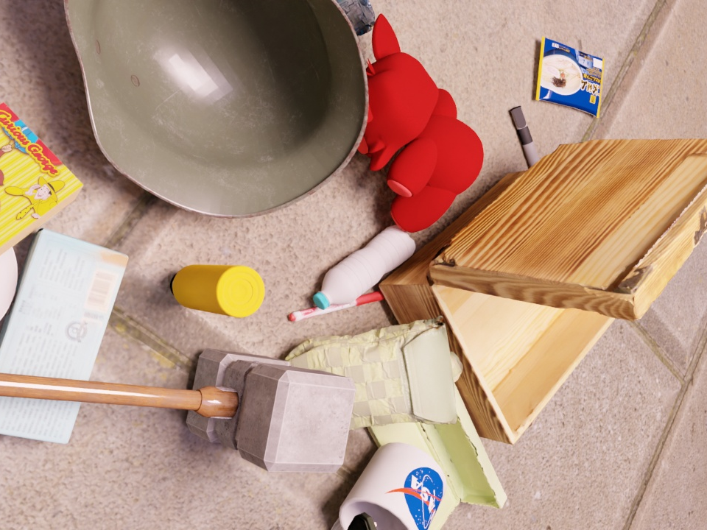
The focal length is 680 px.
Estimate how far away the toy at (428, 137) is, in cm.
74.3
